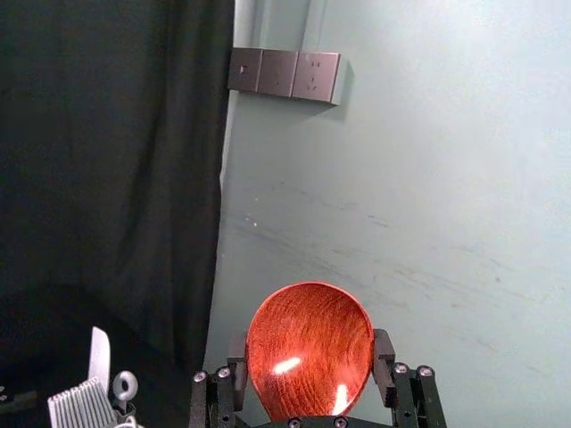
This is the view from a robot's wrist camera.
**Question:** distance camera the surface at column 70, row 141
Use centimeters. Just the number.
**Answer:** 68.3

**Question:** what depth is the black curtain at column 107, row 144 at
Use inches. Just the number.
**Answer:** 28.7

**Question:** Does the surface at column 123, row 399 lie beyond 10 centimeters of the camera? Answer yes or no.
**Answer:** Yes

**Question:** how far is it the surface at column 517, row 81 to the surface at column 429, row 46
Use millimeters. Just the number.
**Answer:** 147

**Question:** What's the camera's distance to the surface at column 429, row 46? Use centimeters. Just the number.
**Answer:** 58.1

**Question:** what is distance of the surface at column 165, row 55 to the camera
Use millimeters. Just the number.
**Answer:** 752

